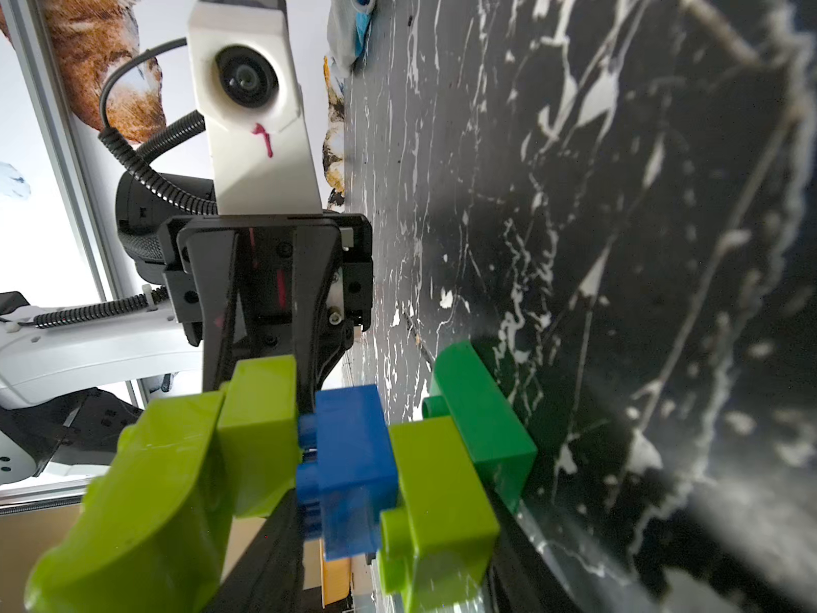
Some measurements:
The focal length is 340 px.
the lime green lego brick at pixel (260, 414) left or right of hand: left
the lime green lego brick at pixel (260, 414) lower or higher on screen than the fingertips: higher
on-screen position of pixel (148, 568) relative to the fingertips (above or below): below
